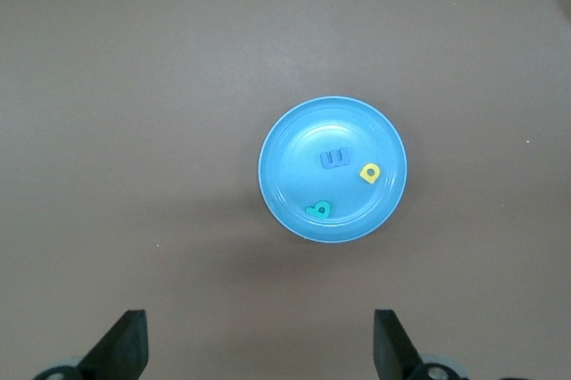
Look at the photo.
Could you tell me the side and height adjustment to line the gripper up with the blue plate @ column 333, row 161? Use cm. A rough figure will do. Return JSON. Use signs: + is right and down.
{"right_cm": 7, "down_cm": -5}
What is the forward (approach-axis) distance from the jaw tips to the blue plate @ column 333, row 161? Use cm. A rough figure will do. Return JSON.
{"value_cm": 37}
